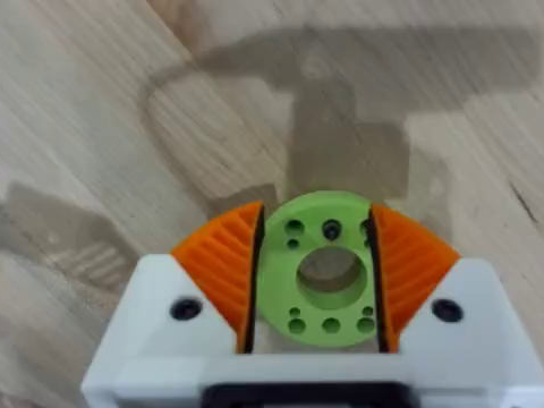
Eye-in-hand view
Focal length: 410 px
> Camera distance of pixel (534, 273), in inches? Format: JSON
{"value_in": 9.0}
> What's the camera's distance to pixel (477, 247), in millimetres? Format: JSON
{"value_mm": 227}
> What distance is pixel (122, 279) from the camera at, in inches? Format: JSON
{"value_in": 9.9}
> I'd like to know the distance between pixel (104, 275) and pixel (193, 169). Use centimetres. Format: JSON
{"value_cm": 8.5}
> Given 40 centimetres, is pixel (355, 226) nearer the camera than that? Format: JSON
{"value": true}
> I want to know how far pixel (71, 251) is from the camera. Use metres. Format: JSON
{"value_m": 0.247}
